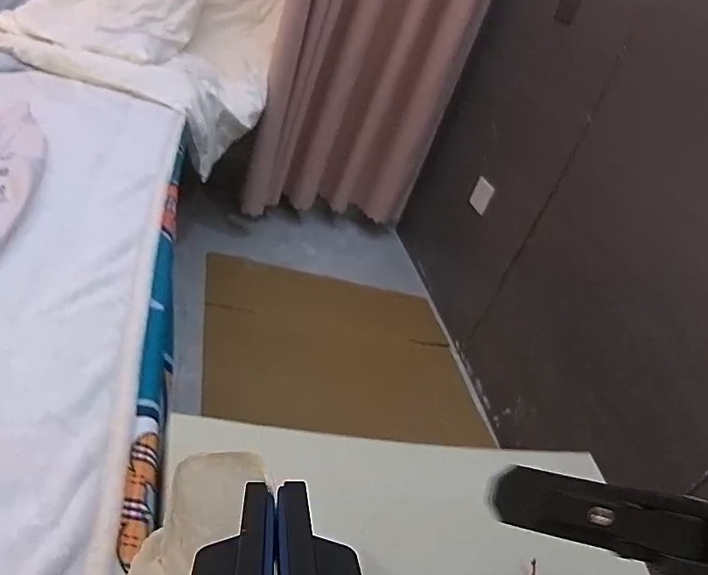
Question: How much distance separates the camera from point (584, 356)?
A: 0.6 m B: 1.0 m
Answer: B: 1.0 m

Question: How much distance separates the camera from point (374, 24)?
A: 1.5 m B: 2.5 m C: 4.2 m D: 0.9 m
Answer: A: 1.5 m

Question: How much distance separates the camera from point (504, 129)?
A: 2.7 m B: 1.5 m
Answer: B: 1.5 m

Question: How much distance separates the camera from point (336, 477)?
A: 0.6 m B: 0.2 m C: 0.3 m D: 0.4 m
Answer: D: 0.4 m

Question: How much distance separates the camera from point (567, 114)?
A: 1.7 m B: 0.9 m C: 0.6 m D: 1.2 m
Answer: D: 1.2 m

